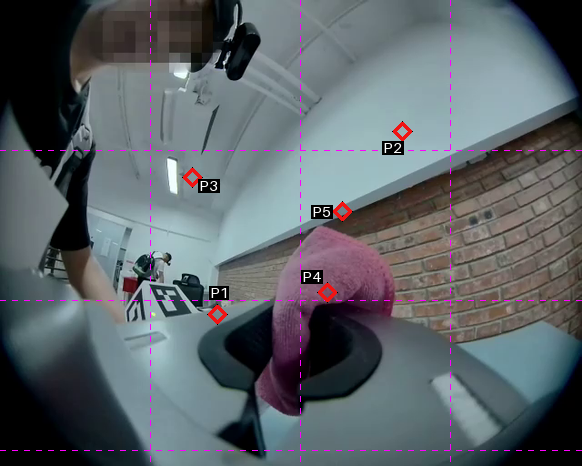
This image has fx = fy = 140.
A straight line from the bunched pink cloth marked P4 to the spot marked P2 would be 79 cm long.
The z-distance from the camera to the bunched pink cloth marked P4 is 6 cm.
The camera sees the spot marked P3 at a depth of 268 cm.
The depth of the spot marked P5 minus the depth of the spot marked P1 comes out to 66 cm.
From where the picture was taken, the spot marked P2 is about 45 cm away.
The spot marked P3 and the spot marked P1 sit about 373 cm from each other.
